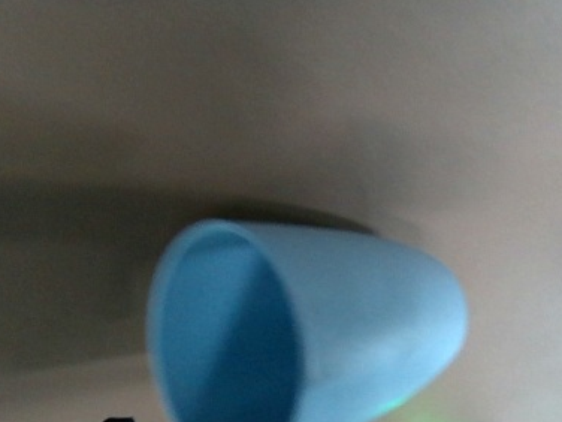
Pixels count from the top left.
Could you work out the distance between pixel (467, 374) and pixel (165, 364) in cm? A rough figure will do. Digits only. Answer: 30
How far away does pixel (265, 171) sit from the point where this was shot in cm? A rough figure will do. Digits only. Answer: 20
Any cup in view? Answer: Yes
